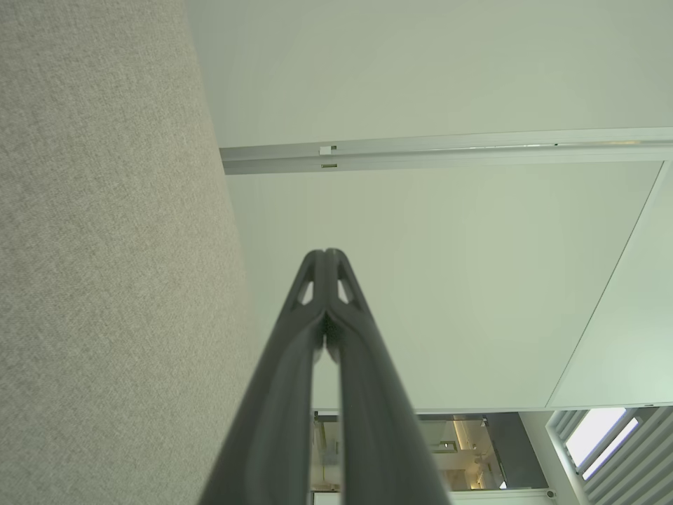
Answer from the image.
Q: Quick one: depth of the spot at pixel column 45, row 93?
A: ~15.1 centimeters
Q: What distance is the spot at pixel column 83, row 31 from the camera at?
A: ~17.3 centimeters
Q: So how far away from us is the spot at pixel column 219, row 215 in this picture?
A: ~38.2 centimeters
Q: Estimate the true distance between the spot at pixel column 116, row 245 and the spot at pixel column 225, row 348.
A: ~21.4 centimeters
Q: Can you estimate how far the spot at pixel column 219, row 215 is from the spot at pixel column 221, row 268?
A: ~6.1 centimeters
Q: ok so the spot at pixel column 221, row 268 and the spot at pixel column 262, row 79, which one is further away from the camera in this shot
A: the spot at pixel column 262, row 79
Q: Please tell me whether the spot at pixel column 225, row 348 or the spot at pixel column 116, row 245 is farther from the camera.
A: the spot at pixel column 225, row 348
